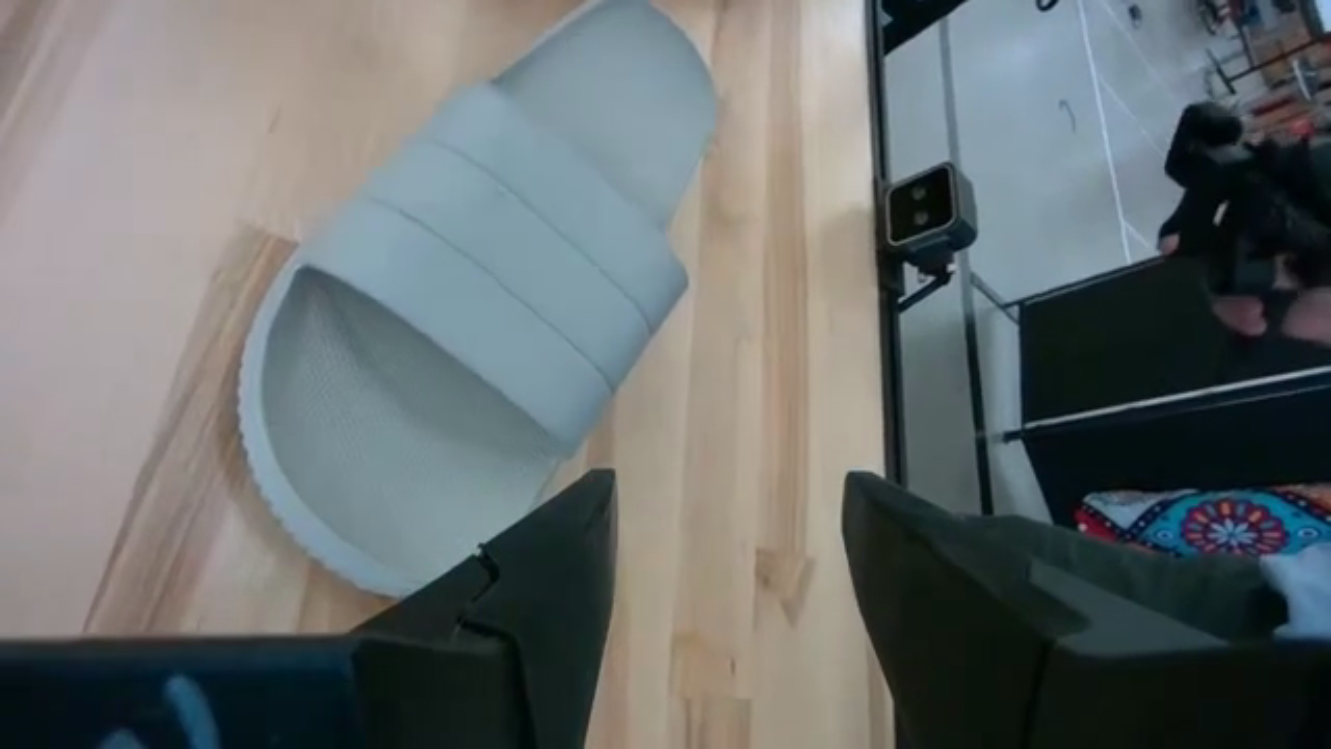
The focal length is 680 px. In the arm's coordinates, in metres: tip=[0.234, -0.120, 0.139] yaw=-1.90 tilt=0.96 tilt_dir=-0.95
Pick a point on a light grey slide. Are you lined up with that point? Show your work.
Light grey slide: at (464, 311)
Where the gripper would land, going straight down: (417, 567)
Error right in the image ≈ -0.014 m (as if seen from straight overhead; perspective puts the point's pixel right of the landing spot)
Error up in the image ≈ 0.065 m
Image right, in the arm's axes = (cos(yaw), sin(yaw)) = (cos(-1.90), sin(-1.90)) = (-0.323, -0.946)
Image up, in the arm's axes = (-sin(yaw), cos(yaw)) = (0.946, -0.323)
Move = error right × image right + error up × image up = -0.014 × (-0.323, -0.946) + 0.065 × (0.946, -0.323) = (0.066, -0.008) m
New position = tip + move = (0.234, -0.120) + (0.066, -0.008) = (0.300, -0.128) m
Length of the move = √(0.066² + (-0.008)²) = 0.066 m
Lined up (within 0.02 m)? 0.066 ≥ 0.02, so no
